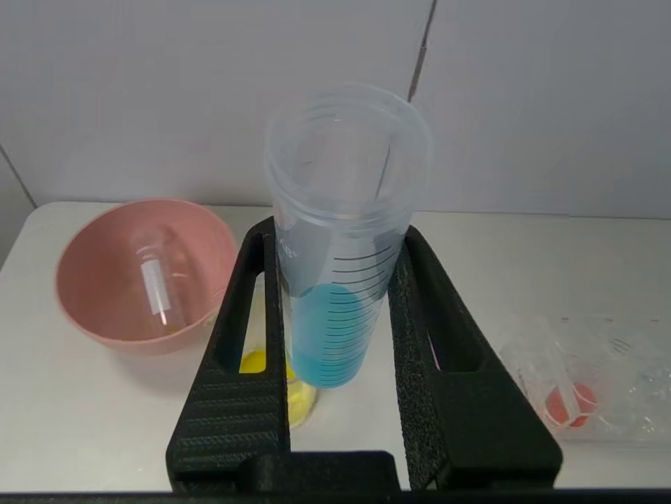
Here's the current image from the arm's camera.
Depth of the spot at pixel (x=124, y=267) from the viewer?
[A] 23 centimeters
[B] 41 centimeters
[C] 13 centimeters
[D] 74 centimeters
B
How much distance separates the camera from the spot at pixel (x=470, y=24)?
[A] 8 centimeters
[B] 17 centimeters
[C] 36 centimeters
C
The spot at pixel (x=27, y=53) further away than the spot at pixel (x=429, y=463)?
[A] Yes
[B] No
A
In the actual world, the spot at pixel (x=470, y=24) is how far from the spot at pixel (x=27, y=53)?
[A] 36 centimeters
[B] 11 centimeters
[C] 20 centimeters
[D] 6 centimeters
A
